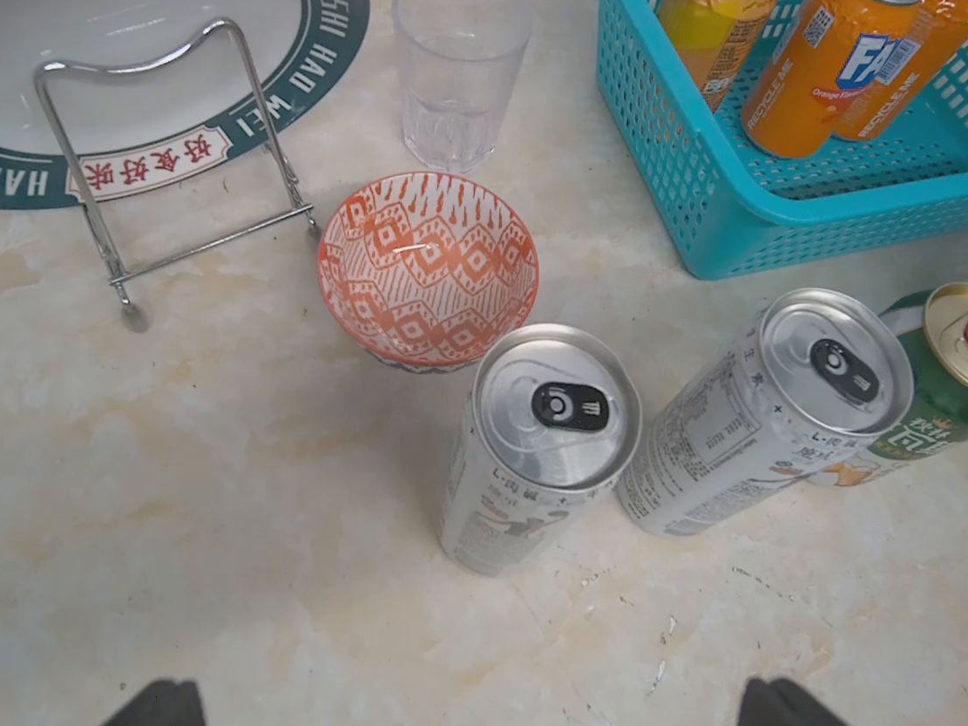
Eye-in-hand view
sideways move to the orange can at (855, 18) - Right 23.7cm.
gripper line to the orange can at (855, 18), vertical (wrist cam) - Up 10.3cm.
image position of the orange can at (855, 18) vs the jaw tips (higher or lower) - Higher.
